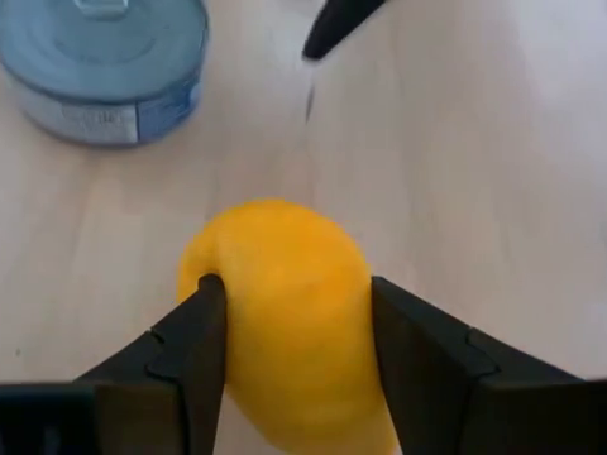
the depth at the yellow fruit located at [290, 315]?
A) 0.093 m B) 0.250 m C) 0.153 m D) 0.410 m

A)

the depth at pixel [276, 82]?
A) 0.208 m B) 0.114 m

A)

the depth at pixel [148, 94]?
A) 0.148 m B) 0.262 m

A)

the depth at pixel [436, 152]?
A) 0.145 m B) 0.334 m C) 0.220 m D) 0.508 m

C)

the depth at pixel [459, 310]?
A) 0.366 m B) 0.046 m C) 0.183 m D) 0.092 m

C)

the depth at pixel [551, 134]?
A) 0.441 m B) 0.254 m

B)

